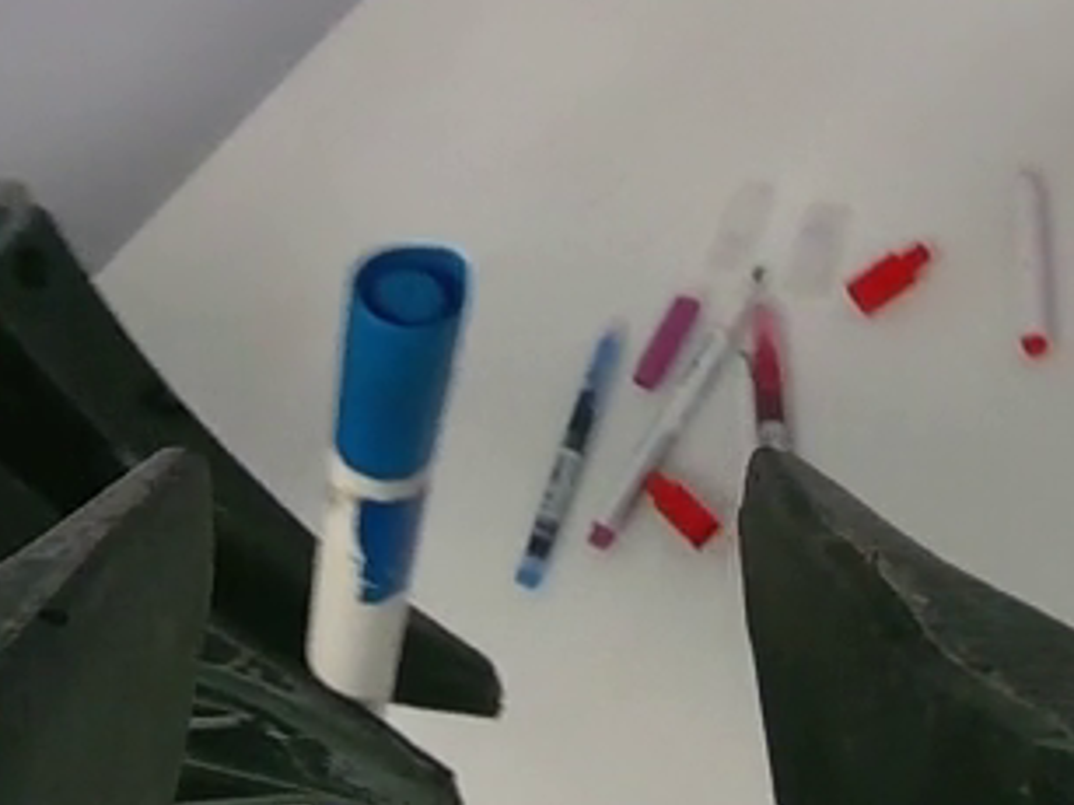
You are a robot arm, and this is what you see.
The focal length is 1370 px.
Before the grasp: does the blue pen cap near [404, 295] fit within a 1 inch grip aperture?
Yes.

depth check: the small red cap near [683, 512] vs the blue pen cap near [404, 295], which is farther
The small red cap.

